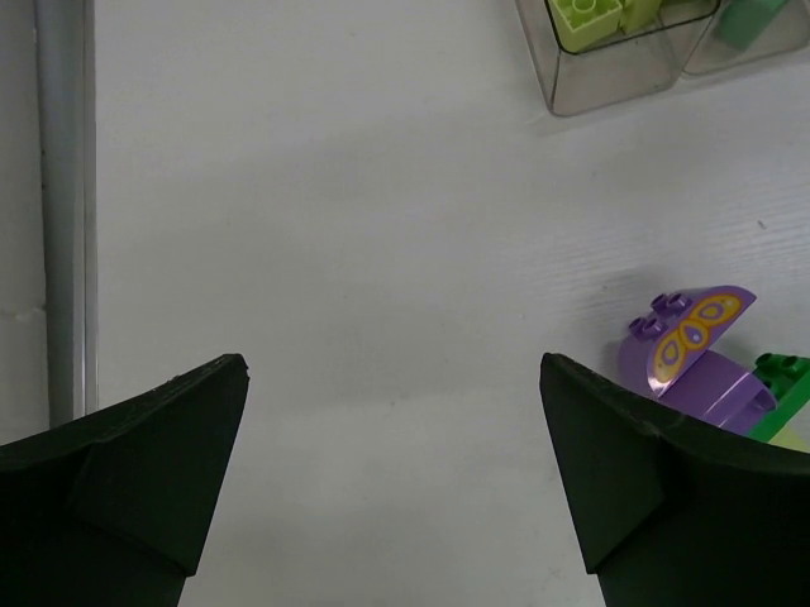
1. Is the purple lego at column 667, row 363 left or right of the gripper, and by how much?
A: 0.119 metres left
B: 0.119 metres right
B
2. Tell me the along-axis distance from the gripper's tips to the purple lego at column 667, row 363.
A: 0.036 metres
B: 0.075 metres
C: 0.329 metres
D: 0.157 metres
A
